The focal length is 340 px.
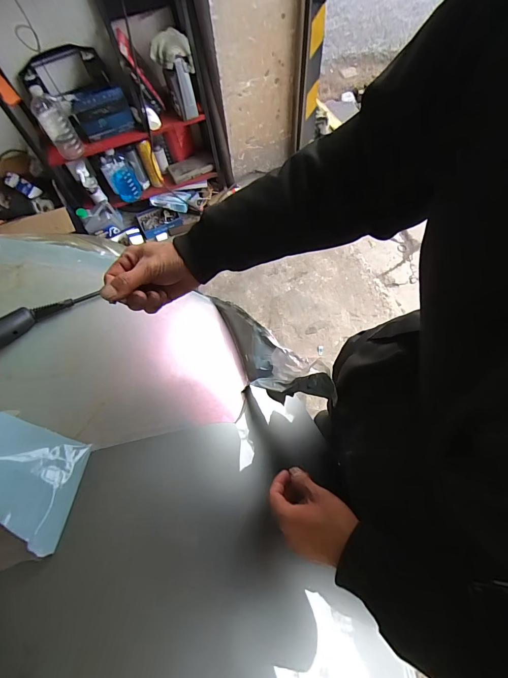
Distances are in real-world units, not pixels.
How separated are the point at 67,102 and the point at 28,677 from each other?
60.31 inches

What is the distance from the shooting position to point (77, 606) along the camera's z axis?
405 millimetres

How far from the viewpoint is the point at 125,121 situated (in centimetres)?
132.3

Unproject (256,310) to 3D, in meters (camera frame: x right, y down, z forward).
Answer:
(0.011, -0.132, 1.584)

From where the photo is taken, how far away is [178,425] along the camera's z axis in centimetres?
48.0

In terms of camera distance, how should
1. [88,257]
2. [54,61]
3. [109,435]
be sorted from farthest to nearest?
[54,61] → [88,257] → [109,435]

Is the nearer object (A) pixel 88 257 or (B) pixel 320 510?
(B) pixel 320 510

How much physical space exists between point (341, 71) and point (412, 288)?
1.562m

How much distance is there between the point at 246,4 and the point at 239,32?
0.079m

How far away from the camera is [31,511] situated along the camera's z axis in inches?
14.67

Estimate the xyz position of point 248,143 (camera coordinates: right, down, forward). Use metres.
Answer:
(-0.028, -0.921, 1.600)

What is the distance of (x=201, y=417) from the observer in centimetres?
50.0

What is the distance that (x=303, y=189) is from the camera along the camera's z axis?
36.1 centimetres

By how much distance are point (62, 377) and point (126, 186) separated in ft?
4.497

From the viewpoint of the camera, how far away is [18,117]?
1213mm

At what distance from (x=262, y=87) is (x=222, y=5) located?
35.9 centimetres

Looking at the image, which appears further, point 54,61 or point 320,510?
point 54,61

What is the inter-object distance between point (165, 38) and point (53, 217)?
80.9 cm

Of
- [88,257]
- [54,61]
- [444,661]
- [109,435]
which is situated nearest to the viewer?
[444,661]

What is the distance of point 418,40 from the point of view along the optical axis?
0.261 m

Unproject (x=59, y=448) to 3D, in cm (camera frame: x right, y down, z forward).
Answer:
(-24.4, 13.7, 42.5)

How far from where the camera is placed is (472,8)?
0.762ft

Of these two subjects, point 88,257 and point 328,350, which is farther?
point 328,350
